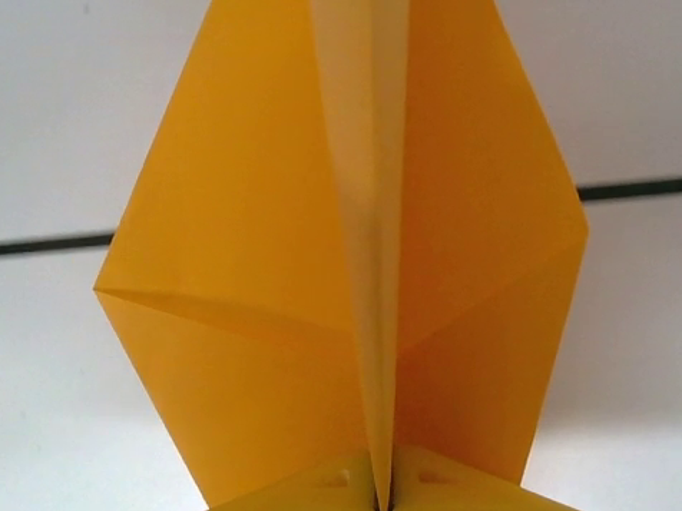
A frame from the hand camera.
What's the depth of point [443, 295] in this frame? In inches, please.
3.9 inches

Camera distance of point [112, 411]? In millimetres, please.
146 millimetres

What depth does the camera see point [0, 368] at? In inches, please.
6.0 inches

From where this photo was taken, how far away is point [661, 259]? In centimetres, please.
11.9 centimetres

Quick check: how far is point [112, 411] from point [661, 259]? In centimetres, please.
13.6 centimetres

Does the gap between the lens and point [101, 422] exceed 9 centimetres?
Yes

